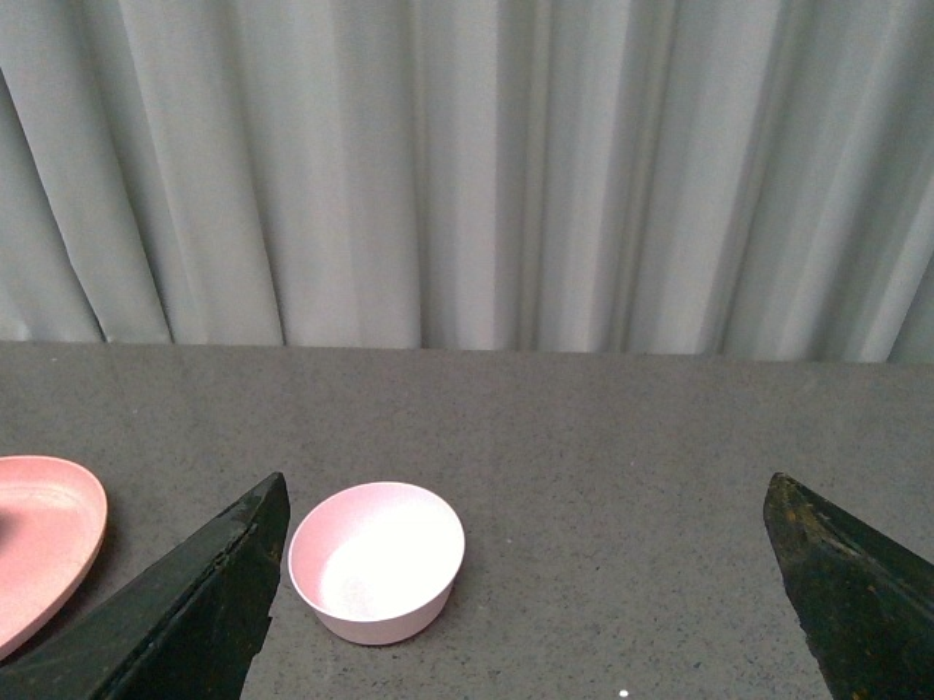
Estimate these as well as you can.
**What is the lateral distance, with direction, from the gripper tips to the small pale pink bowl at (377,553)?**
Should be 8.0 centimeters left.

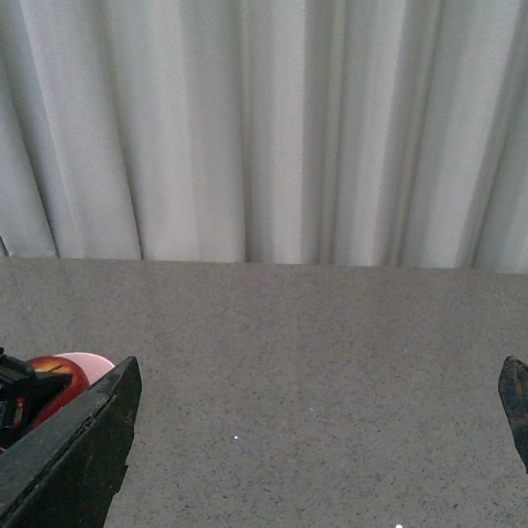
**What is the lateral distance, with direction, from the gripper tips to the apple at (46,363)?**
Should be 22.0 centimeters left.

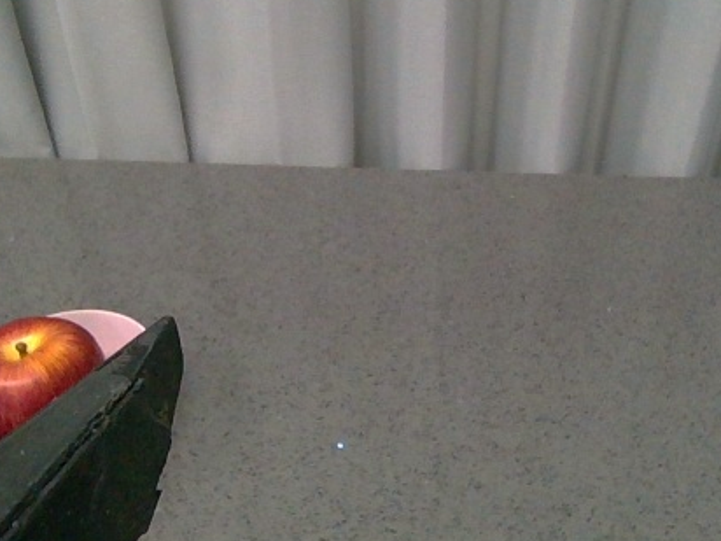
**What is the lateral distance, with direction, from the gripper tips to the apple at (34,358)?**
Should be 21.1 centimeters left.

